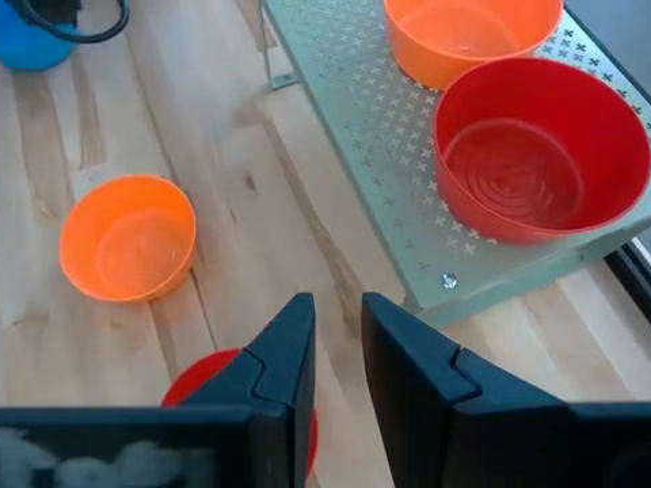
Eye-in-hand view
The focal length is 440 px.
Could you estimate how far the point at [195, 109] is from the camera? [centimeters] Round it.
Roughly 49 cm.

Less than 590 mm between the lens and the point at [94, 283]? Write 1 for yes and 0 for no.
1

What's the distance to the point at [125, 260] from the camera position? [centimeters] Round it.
Roughly 41 cm.

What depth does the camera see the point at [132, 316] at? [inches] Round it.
Roughly 15 in.

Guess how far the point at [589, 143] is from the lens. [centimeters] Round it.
Roughly 28 cm.

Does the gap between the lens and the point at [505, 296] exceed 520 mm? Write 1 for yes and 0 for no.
0

